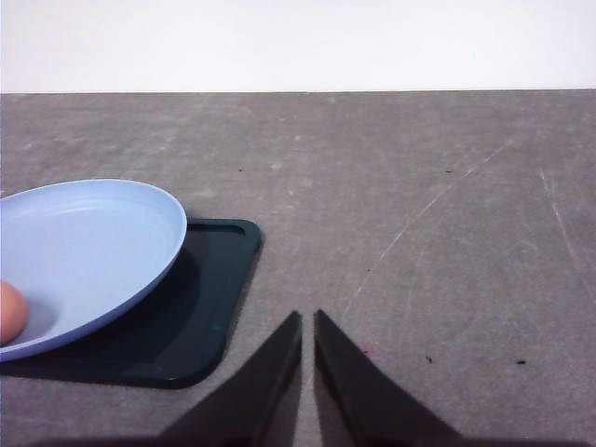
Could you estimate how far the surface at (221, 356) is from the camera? about 25.9 centimetres
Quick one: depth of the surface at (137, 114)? about 64.2 centimetres
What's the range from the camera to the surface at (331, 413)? about 8.6 centimetres
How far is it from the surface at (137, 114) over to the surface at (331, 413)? about 64.7 centimetres
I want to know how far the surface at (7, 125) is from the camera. about 62.0 centimetres
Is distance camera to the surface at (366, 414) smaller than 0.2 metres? yes
